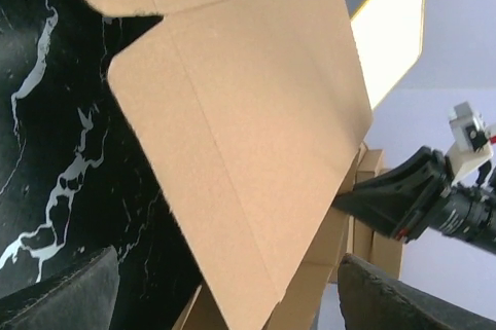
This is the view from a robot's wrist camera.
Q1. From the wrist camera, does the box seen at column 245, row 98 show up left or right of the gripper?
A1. right

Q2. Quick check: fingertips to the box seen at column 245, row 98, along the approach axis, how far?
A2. 13.3 cm

